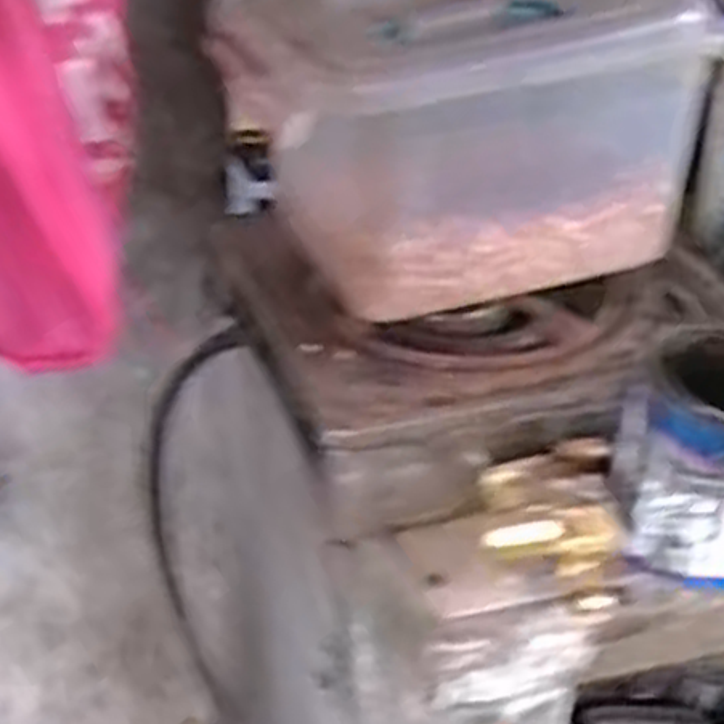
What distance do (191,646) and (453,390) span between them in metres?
0.857

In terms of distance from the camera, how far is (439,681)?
27.88 inches

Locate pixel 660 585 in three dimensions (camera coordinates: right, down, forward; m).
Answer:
(0.177, 0.133, 0.700)

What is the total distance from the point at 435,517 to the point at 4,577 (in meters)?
0.727

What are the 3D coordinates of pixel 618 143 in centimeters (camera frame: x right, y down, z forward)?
(16.6, -14.1, 75.6)

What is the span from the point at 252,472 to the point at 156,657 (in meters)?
0.302

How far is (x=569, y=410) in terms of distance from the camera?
72.7 centimetres

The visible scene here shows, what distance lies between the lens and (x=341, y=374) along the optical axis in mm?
727

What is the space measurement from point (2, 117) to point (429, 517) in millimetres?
353

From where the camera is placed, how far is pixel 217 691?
151.0 cm

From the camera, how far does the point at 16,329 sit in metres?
0.592

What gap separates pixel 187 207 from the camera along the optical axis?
3.594ft

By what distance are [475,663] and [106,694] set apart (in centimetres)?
87.4

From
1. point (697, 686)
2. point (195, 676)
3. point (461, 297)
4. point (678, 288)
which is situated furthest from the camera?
point (195, 676)

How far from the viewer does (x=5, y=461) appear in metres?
1.197

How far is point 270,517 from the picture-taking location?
1366 millimetres

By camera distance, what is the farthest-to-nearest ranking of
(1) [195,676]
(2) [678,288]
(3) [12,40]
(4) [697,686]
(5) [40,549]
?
(1) [195,676] > (5) [40,549] > (4) [697,686] > (2) [678,288] > (3) [12,40]

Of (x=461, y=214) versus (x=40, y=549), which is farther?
(x=40, y=549)

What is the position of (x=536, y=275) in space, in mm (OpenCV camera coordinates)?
(111, -55, 742)

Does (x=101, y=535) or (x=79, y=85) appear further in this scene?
(x=101, y=535)

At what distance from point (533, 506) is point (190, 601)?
2.714 feet

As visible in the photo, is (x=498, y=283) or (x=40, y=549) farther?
(x=40, y=549)

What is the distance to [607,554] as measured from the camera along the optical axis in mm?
681
